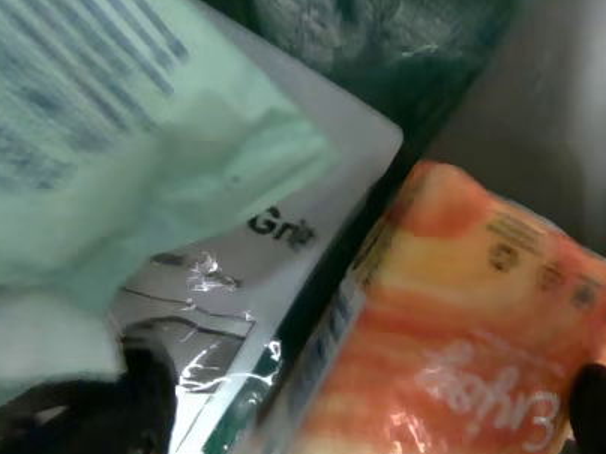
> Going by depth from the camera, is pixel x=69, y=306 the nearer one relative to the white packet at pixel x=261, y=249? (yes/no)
yes
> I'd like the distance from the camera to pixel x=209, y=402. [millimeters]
around 100 mm
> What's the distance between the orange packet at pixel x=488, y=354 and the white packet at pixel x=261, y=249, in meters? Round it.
around 0.04 m
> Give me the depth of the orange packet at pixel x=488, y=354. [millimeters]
around 82 mm
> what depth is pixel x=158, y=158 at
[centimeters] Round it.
around 7 cm
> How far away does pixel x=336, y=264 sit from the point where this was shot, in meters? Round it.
around 0.10 m
